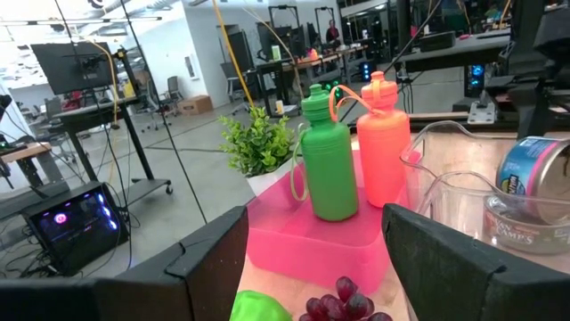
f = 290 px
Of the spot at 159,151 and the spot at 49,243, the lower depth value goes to the spot at 49,243.
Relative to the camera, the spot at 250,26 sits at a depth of 5.1 meters.
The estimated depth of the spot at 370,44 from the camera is 4.8 meters.
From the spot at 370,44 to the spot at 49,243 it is 4.9 meters.
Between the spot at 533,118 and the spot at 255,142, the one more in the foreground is the spot at 533,118.
